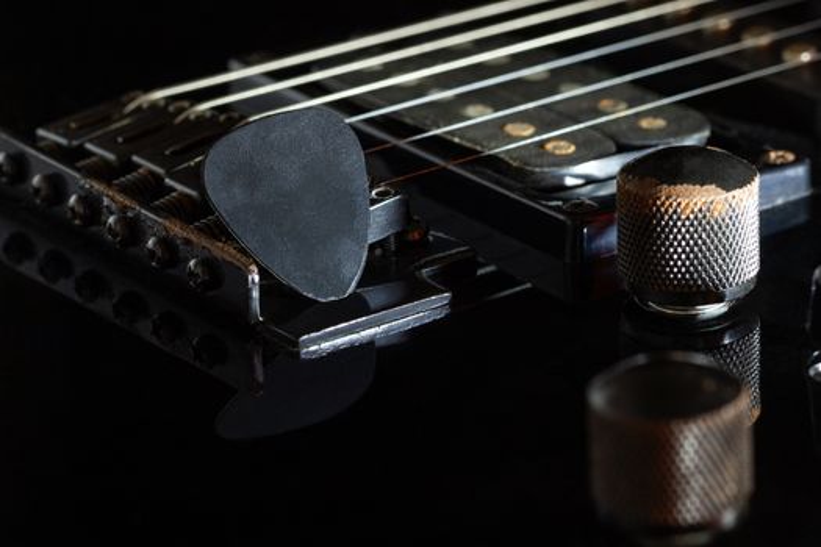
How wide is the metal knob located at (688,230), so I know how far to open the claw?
roughly 2.0 cm

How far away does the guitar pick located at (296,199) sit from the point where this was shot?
About 45.8 cm from the camera.

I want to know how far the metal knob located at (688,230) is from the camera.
Approximately 45.1 cm.

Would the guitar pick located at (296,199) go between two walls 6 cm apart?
yes

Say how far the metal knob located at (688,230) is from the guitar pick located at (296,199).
About 5.6 cm.

